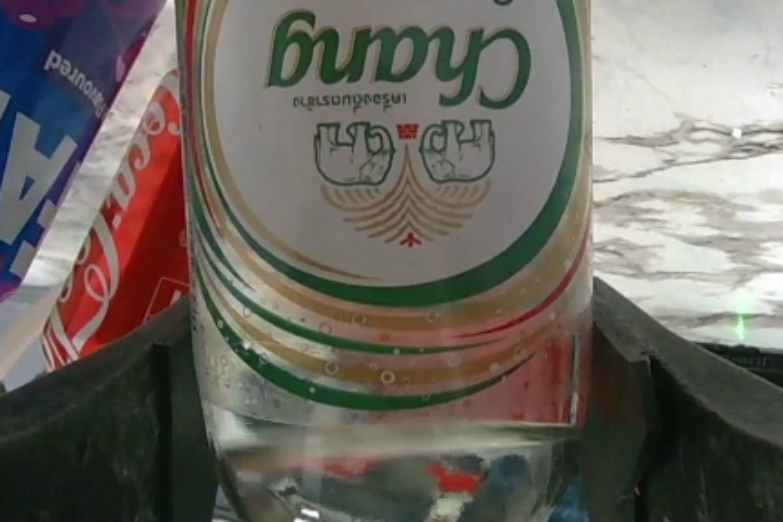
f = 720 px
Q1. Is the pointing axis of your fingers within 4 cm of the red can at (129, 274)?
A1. no

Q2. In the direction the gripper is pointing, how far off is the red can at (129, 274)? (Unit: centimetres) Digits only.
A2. 3.1

